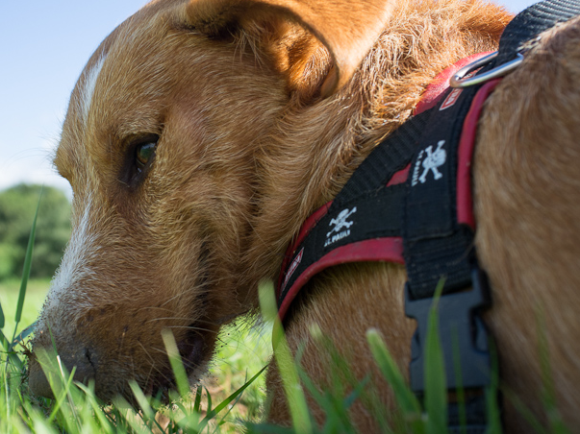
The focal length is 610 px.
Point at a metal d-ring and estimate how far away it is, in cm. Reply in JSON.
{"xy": [485, 75], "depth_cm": 31.9}
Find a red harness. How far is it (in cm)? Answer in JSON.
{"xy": [398, 178], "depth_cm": 32.8}
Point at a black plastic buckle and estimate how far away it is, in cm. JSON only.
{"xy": [454, 335], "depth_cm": 26.6}
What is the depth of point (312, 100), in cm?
42.8
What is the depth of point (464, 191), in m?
0.293
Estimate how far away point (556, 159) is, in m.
0.275
